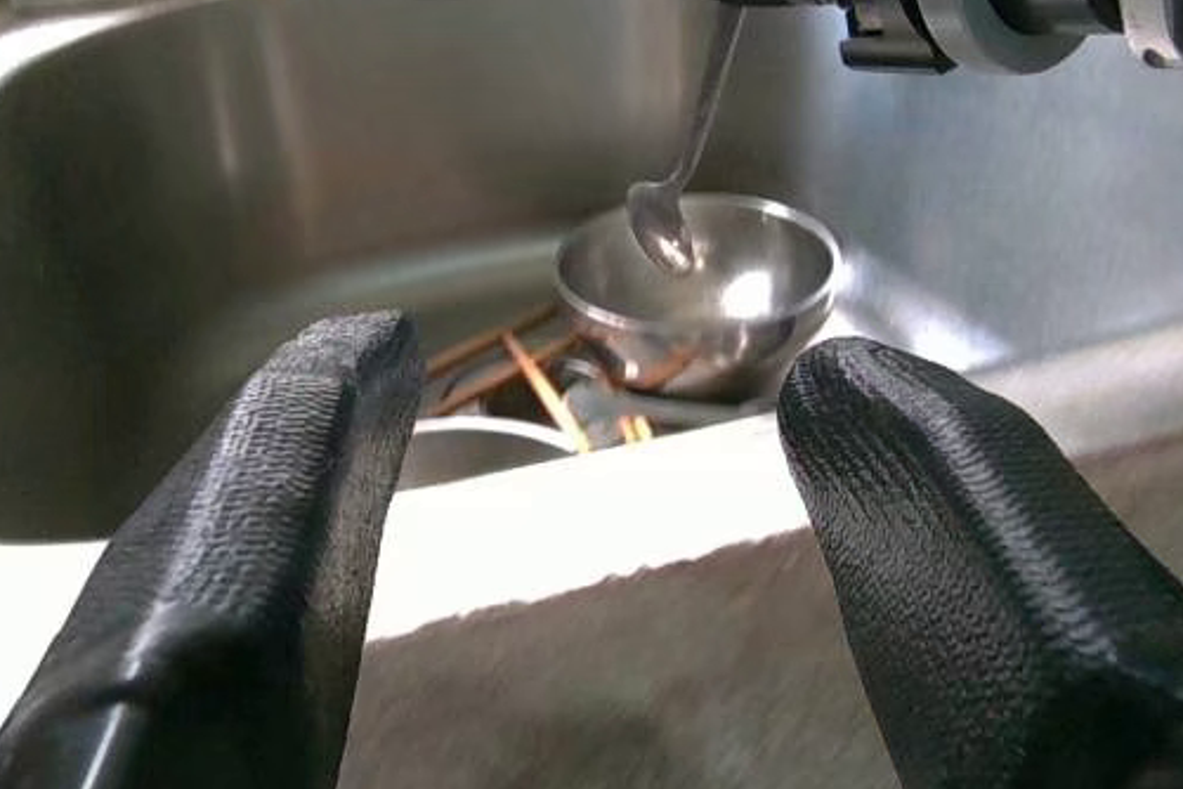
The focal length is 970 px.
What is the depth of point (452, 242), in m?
0.605
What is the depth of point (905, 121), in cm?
49.9
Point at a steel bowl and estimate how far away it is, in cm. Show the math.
Pixel: (716, 334)
Opposite edges: (555, 278), (830, 309)
Size in the image = sqrt((830 - 555)^2 + (309 - 278)^2) = 277 px
Actual size: about 14.1 cm
Distance from the camera = focal length * actual size / size in the image = 970 * 14.1 / 277 = 49.4 cm
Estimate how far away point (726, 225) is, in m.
0.552
